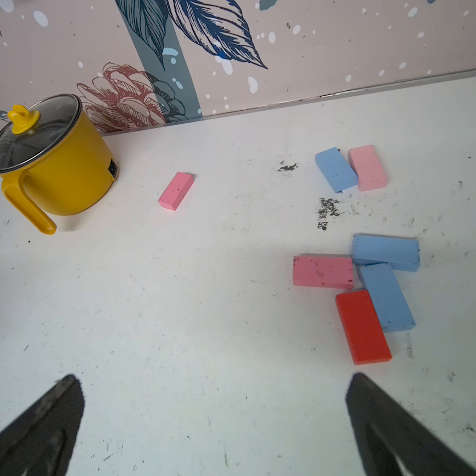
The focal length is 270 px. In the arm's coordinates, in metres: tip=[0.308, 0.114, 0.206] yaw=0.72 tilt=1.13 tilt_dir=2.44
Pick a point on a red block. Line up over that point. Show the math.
Red block: at (363, 327)
Where the gripper would land: (277, 426)
Offset right in the picture ≈ 0.091 m
Offset up in the picture ≈ 0.072 m
Picture right, in the arm's axes = (cos(yaw), sin(yaw)) = (cos(0.72), sin(0.72)) = (0.752, 0.659)
Picture up, in the arm's axes = (-sin(yaw), cos(yaw)) = (-0.659, 0.752)
Move = offset right · picture right + offset up · picture up = 0.091 · (0.752, 0.659) + 0.072 · (-0.659, 0.752) = (0.021, 0.114) m
New position = tip + move = (0.308, 0.114) + (0.021, 0.114) = (0.329, 0.228) m
Length of the move = √(0.021² + 0.114²) = 0.116 m
Lined up to begin with (within 0.02 m)? 0.116 ≥ 0.02, so no
